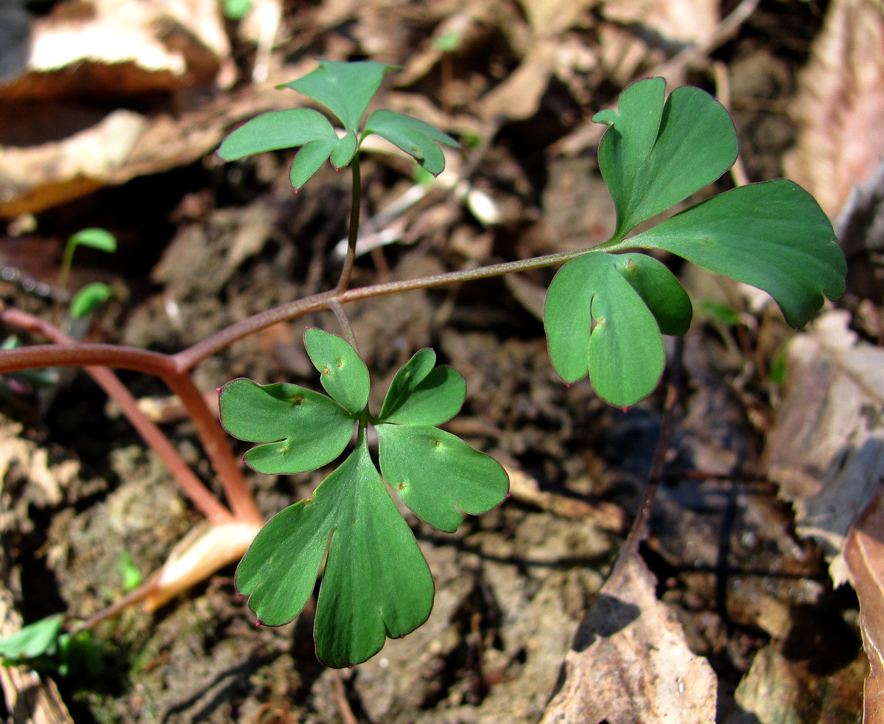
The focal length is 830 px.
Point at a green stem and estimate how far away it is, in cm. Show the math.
Pixel: (353, 226)
Opposite edges: (345, 290), (358, 150)
Apparent span = sqrt((358 - 345)^2 + (290 - 150)^2) = 141 px
Real span: about 1.9 cm
Distance = focal length * real span / apparent span = 830 * 1.9 / 141 = 11.2 cm
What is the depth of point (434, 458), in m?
0.097
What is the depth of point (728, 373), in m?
0.162
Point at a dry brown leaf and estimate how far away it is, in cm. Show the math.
Pixel: (633, 660)
Opposite edges: (608, 581), (653, 720)
Apparent span = sqrt((653 - 608)^2 + (720 - 581)^2) = 146 px
Real span: about 2.0 cm
Distance = focal length * real span / apparent span = 830 * 2.0 / 146 = 11.4 cm
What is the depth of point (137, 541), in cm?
13.8
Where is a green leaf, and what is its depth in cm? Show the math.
Pixel: (353, 565)
Opposite edges: (323, 481), (363, 660)
Apparent span = sqrt((363 - 323)^2 + (660 - 481)^2) = 183 px
Real span: about 2.1 cm
Distance = focal length * real span / apparent span = 830 * 2.1 / 183 = 9.5 cm
